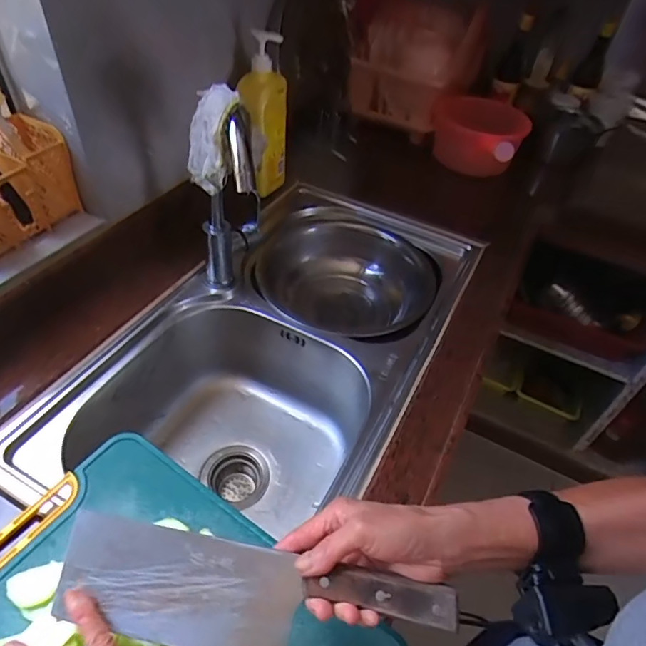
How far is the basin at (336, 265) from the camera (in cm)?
91.2
